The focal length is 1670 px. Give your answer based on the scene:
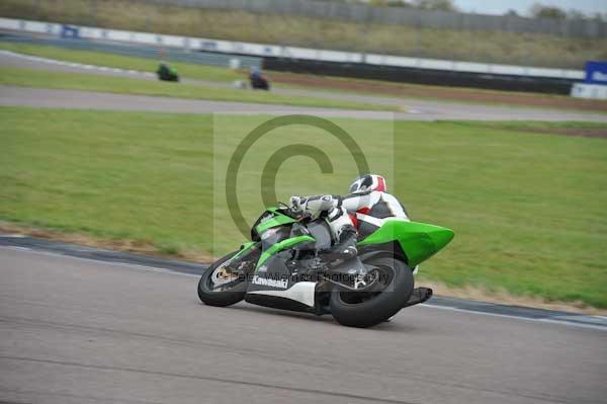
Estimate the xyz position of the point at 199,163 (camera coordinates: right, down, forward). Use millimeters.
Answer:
(-2178, -808, 35000)

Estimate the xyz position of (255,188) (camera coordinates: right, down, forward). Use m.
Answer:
(-0.92, -0.25, 31.89)

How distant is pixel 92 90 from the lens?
5494cm

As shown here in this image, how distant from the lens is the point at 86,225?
2350 cm

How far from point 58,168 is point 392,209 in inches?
718

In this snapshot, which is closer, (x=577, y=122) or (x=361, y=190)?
(x=361, y=190)

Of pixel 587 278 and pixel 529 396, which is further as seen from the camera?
pixel 587 278

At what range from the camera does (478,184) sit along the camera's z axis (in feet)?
116

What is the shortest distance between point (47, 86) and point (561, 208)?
26203 mm

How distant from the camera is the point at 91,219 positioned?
24.5 metres

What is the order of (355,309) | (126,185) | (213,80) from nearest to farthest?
(355,309) → (126,185) → (213,80)

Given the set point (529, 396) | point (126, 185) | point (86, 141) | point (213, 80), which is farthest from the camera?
point (213, 80)

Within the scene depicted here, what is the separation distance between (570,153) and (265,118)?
9.08m

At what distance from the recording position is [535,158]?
43312 mm

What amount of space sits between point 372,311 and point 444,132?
125 ft

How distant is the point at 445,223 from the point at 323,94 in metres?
44.6

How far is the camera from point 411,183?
112 ft

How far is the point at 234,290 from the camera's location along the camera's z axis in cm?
1412

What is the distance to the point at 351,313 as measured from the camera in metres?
13.0

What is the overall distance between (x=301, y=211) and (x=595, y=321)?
13.1 ft

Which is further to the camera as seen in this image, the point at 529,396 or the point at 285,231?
the point at 285,231

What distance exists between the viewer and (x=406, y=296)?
12445mm

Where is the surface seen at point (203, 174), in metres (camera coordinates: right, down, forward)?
(-1.97, -0.54, 32.97)
